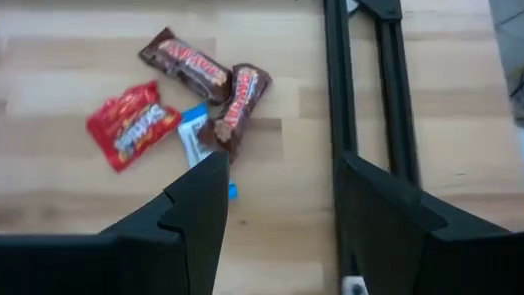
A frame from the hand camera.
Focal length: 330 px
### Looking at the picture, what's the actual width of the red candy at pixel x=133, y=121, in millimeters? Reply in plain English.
The red candy at pixel x=133, y=121: about 71 millimeters.

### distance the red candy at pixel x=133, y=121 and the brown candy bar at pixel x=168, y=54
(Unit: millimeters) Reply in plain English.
Somewhere around 73 millimeters.

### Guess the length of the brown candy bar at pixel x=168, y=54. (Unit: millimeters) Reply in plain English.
Roughly 97 millimeters at its longest.

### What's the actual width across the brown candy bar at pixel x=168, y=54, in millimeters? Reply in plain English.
That'd be about 33 millimeters.

